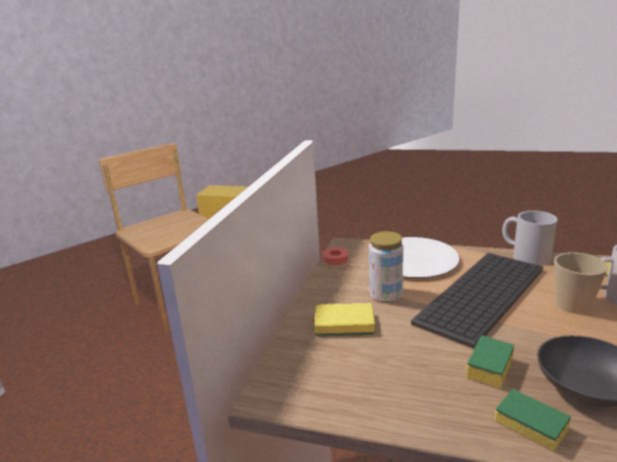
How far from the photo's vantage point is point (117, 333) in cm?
257.2

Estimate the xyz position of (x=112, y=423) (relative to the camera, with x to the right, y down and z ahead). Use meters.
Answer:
(-0.785, 0.770, 1.992)

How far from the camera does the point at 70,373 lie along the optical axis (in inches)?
90.24

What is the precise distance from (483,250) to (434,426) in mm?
617

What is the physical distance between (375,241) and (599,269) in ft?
1.43

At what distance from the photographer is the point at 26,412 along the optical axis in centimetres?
207.7

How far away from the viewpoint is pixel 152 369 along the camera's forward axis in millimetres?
2288

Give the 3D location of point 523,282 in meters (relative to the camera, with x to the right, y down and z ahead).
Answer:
(0.457, 0.110, 1.059)

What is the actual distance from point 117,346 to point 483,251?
6.323 feet

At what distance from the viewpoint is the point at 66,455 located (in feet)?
6.08

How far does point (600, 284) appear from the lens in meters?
0.94

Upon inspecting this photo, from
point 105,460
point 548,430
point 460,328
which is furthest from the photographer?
point 105,460

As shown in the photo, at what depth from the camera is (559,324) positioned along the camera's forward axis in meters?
0.94

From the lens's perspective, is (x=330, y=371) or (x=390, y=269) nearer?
(x=330, y=371)

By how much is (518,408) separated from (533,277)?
1.424ft

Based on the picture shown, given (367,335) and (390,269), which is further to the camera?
(390,269)

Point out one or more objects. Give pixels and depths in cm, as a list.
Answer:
- sponge (490, 361): 80.8 cm
- keyboard (477, 299): 100.5 cm
- plate (427, 257): 121.6 cm
- bowl (581, 368): 82.1 cm

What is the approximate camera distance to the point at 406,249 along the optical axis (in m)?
1.26
